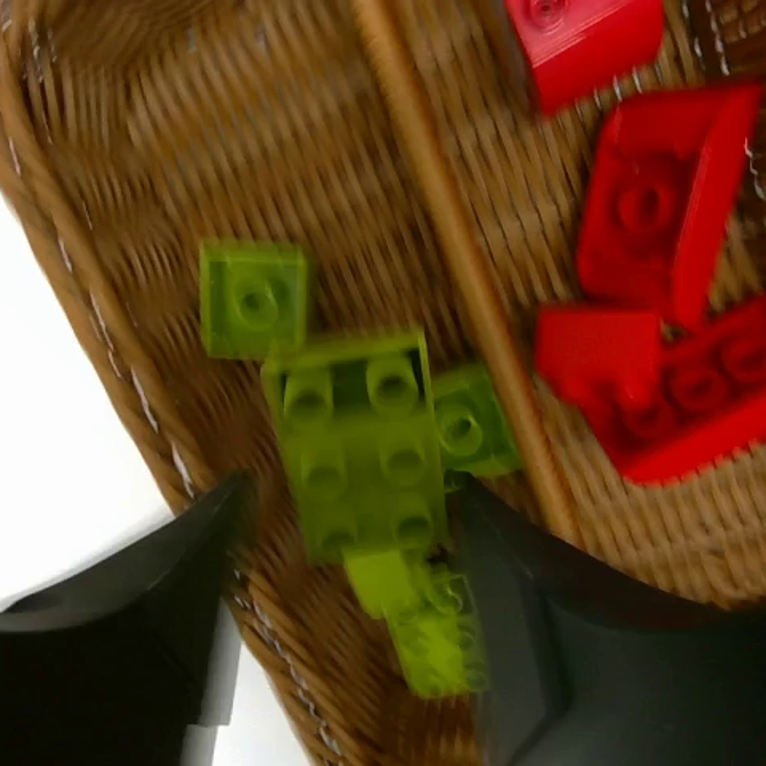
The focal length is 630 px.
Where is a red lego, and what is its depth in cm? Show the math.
Pixel: (669, 168)
Edges: (633, 305), (687, 92)
Size in the image = sqrt((687 - 633)^2 + (305 - 92)^2) = 220 px
Physical size ≈ 5.6 cm
Distance from the camera = focal length * physical size / size in the image = 630 * 5.6 / 220 = 16.0 cm
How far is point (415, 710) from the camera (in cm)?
23.7
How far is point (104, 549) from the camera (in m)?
0.27
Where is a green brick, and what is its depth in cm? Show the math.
Pixel: (254, 283)
Edges: (255, 243), (255, 358)
Size in the image = 358 - 243 = 115 px
Physical size ≈ 3.6 cm
Distance from the camera = focal length * physical size / size in the image = 630 * 3.6 / 115 = 19.7 cm
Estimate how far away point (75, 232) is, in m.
0.17
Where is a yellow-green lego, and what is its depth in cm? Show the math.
Pixel: (350, 399)
Edges: (284, 458), (436, 438)
Size in the image = sqrt((436 - 284)^2 + (458 - 438)^2) = 153 px
Physical size ≈ 3.2 cm
Distance from the camera = focal length * physical size / size in the image = 630 * 3.2 / 153 = 13.2 cm
